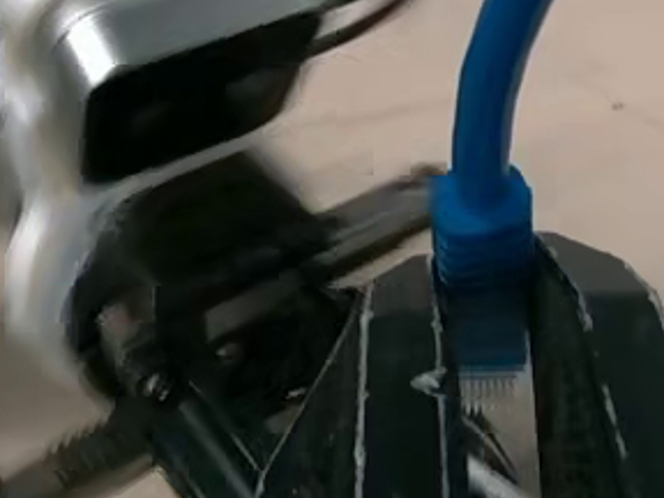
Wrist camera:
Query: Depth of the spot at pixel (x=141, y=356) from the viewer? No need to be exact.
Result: 0.17 m
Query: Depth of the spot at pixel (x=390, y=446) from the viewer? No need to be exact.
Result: 0.07 m
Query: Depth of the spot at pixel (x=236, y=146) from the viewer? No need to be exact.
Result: 0.18 m
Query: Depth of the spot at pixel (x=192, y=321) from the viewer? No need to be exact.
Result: 0.17 m
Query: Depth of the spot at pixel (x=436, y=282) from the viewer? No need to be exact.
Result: 0.09 m
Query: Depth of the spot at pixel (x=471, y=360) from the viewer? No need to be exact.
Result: 0.10 m
